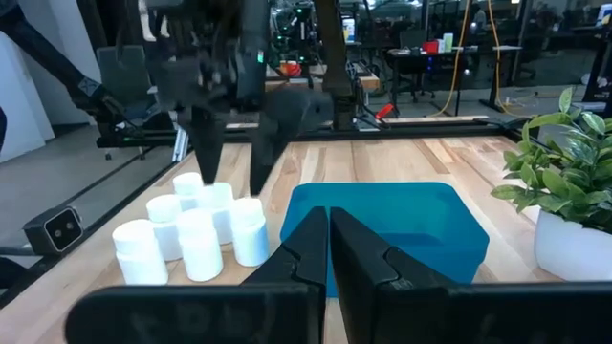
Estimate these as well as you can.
[request] Swinging the camera left or right would put the plant farther from the centre of view. Which is it?
A) left
B) right
[reply] A
[request] If this image had been mistakenly mirrored left-to-right, on which side of the plant would the bottle @ (x=139, y=253) appear, right or left?
A) left
B) right
[reply] B
[request] The bottle @ (x=139, y=253) should sit in the middle of the final image. Adding canvas is not allowed, only trimming: which side, left or right?
A) left
B) right
[reply] B
